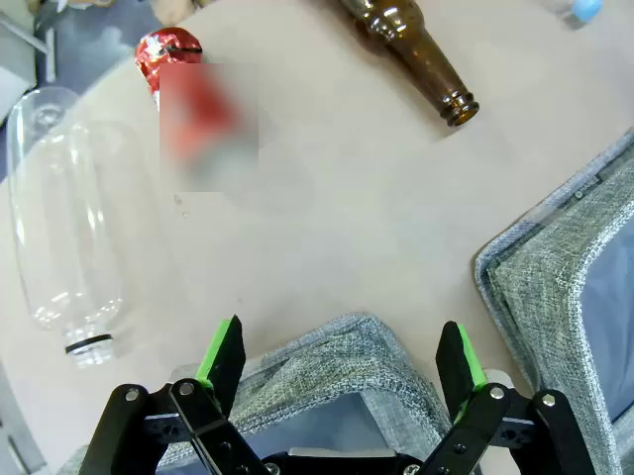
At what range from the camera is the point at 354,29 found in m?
0.23

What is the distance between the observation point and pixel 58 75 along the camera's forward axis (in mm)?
1118

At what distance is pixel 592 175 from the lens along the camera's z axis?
20.4cm

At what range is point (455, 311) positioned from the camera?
20.5 centimetres

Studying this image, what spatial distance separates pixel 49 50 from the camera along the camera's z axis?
3.794ft

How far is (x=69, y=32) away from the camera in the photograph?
3.757 feet

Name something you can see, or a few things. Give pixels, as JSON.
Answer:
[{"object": "large clear bottle", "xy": [59, 208]}]
